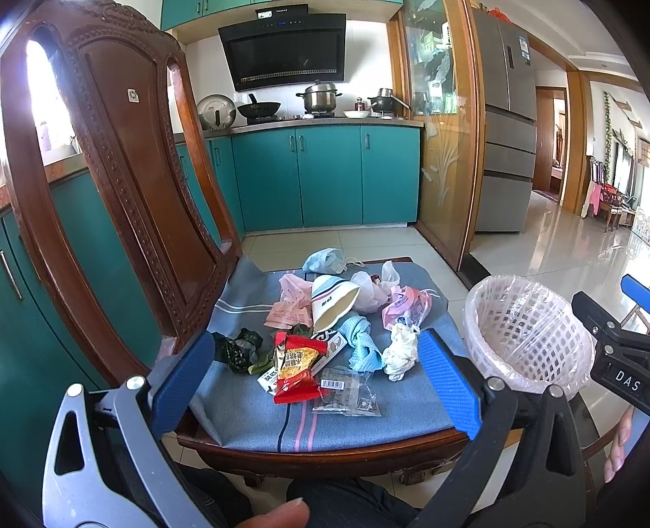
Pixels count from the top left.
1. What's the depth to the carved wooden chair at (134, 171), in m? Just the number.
0.236
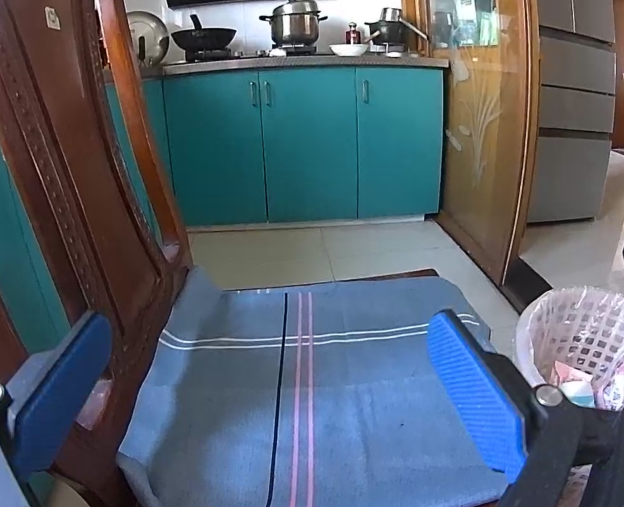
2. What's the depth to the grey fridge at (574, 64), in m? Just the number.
1.420
